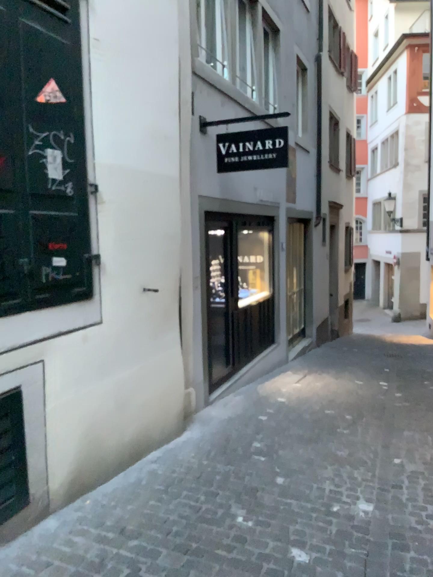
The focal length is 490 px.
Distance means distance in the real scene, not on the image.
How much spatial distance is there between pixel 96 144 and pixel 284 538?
8.14 ft

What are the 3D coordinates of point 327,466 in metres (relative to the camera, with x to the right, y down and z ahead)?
(0.83, 1.37, 3.62)

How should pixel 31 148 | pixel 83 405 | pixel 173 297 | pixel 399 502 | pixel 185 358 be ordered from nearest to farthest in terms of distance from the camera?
1. pixel 31 148
2. pixel 83 405
3. pixel 399 502
4. pixel 173 297
5. pixel 185 358

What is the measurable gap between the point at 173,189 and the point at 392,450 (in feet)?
9.19

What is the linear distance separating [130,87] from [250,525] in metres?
2.79

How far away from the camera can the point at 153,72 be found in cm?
347

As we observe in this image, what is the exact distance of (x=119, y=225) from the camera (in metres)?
3.18

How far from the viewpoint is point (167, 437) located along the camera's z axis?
13.3 ft

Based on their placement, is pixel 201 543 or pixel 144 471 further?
pixel 144 471

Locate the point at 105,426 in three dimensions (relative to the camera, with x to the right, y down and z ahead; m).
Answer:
(-0.70, 0.93, 3.13)

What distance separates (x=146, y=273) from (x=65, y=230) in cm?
91

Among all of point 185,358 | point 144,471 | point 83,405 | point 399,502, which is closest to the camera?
point 83,405

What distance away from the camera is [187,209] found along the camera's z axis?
4.65 metres

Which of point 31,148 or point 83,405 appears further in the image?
point 83,405

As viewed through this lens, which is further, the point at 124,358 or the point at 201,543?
the point at 124,358

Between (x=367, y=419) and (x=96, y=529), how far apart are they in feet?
10.4

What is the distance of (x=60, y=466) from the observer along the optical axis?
8.96ft

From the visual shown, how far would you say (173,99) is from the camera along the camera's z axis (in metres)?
3.81

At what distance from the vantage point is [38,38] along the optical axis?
2.46 metres

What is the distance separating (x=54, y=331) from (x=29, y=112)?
1134 millimetres

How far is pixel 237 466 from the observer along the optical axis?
3.49 metres

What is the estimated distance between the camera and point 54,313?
264 centimetres

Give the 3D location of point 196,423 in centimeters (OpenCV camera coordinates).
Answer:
(-18, 130, 448)
